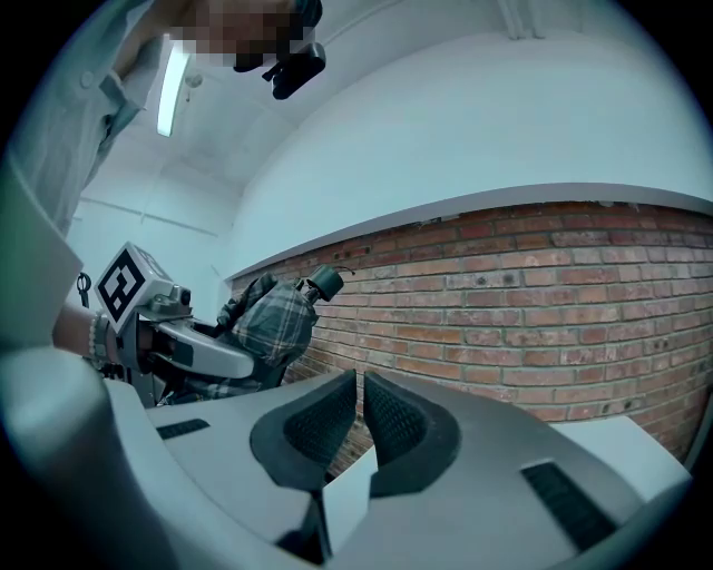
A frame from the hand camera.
Which is closer to where the photo was taken from, the umbrella at (x=274, y=316) or the surface at (x=214, y=278)?
=> umbrella at (x=274, y=316)
Camera-to-surface at (x=481, y=356) range in metres? Number only.
=> 0.43
Is the surface at (x=240, y=194) out past 1 m from the camera? Reply YES or NO.
=> YES
So how far away from us is the surface at (x=332, y=366) in this picture in metres? Number only.
=> 0.81
Seen from the camera, which is farther off, the surface at (x=269, y=179) or the surface at (x=319, y=257)?
=> surface at (x=269, y=179)
